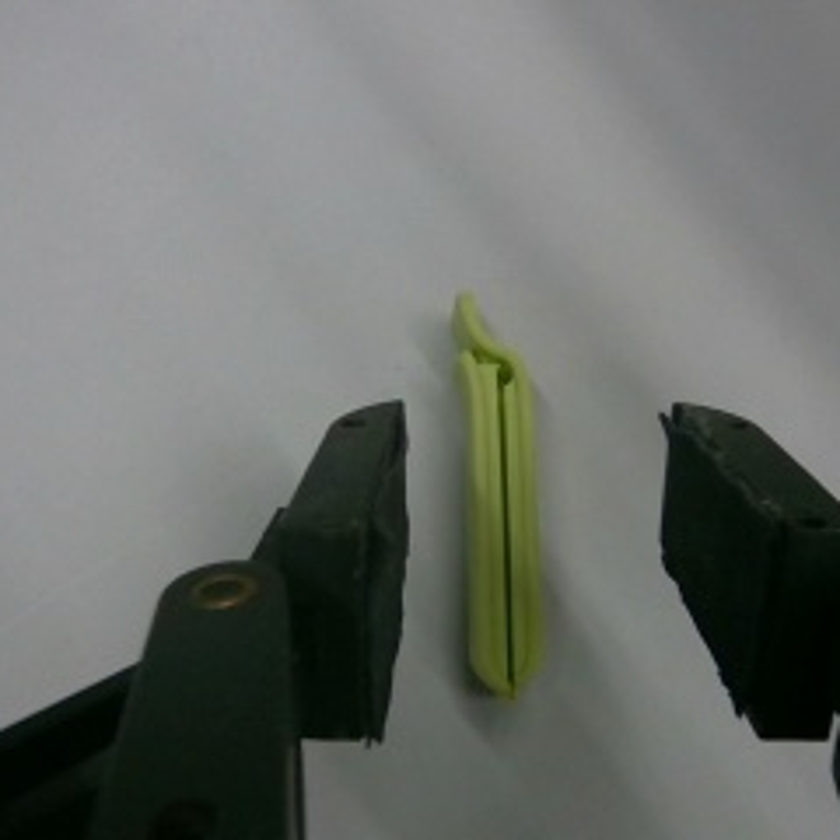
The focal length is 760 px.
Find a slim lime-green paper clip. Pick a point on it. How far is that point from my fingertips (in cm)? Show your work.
Where the fingertips would meet: at (535, 463), depth: about 11.2 cm
Slim lime-green paper clip: at (505, 568), depth: about 12.3 cm
Forward = object depth - fingertip depth = 12.3 - 11.2 = 1.1 cm
Right of the fingertips: about -0.4 cm
Down from the fingertips: about 1.8 cm
Distance = sqrt(forward^2 + right^2 + down^2) = sqrt(1.1^2 + (-0.4)^2 + 1.8^2) = 2.1 cm
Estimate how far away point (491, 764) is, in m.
0.124
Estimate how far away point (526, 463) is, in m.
0.127
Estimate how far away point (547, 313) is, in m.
0.147
